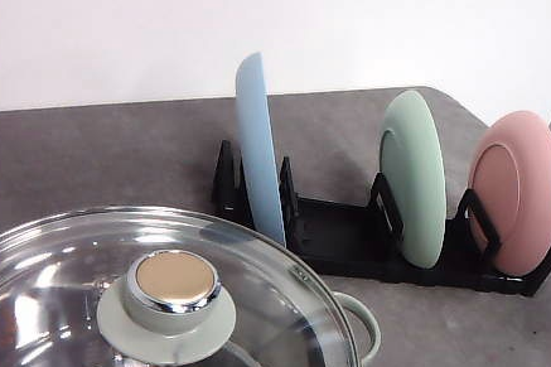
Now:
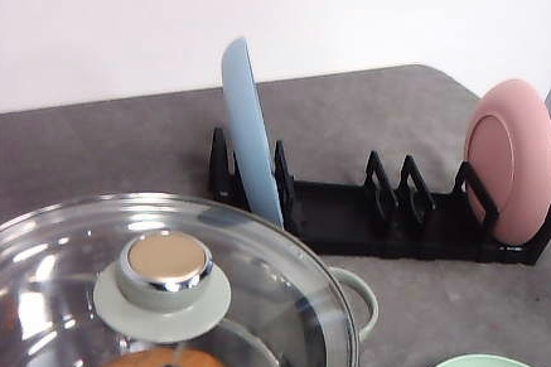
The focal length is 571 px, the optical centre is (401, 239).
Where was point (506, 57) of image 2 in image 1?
[511, 85]
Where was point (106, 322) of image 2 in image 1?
[107, 339]
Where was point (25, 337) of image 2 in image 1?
[20, 346]
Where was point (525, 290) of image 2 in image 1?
[522, 322]
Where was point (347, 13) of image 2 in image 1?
[359, 32]
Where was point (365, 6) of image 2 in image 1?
[377, 27]
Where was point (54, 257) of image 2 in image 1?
[56, 266]
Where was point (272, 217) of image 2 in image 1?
[276, 234]
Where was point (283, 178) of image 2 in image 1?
[288, 195]
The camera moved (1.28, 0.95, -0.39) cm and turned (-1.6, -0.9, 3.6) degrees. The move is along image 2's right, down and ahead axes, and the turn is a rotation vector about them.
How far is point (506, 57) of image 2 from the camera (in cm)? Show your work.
Same point in image 1: (511, 85)
Lens distortion: small
Without the rotation = (511, 85) rotated by (1.6, 0.9, -3.6) degrees = (511, 60)
Parallax in x = 511 − 506 = 5 px, too small to triangulate
Estimated depth ≈ 146.6 cm
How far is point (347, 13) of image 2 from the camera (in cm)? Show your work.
Same point in image 1: (359, 32)
Lens distortion: small
Without the rotation = (359, 32) rotated by (1.6, 0.9, -3.6) degrees = (354, 17)
Parallax in x = 354 − 347 = 7 px, too small to triangulate
Estimated depth ≈ 97.6 cm
